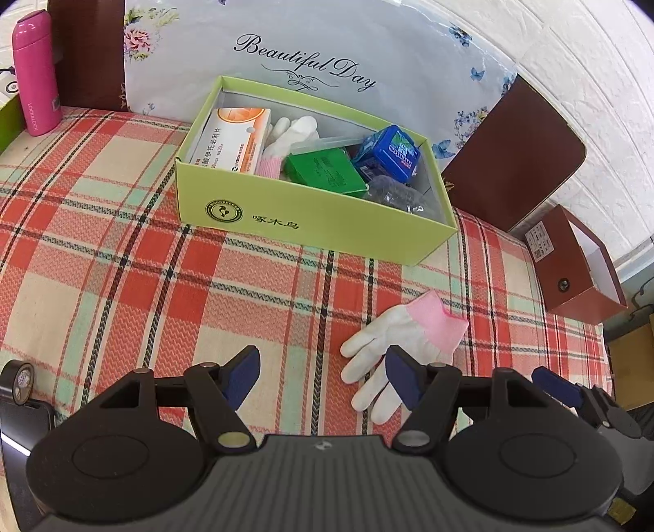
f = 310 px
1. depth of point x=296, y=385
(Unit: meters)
0.258 m
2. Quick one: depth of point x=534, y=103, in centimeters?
28.5 cm
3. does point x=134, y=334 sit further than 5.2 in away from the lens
Yes
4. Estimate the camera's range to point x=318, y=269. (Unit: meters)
0.319 m
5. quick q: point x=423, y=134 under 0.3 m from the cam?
No
